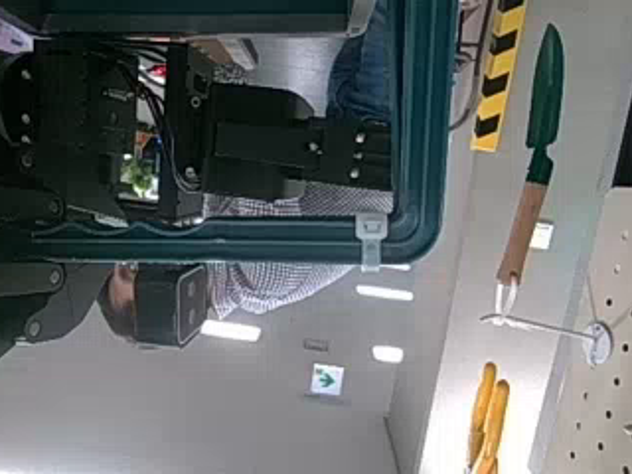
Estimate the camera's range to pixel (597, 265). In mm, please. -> Approximately 393mm.
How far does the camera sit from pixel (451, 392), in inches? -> Somewhere near 85.9in.
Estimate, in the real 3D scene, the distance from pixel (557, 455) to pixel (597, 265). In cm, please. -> About 18.4cm, straight-line.
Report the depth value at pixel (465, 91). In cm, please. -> It's roughly 246.5cm from the lens.
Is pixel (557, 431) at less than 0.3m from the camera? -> no
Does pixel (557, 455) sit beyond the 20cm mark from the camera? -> yes
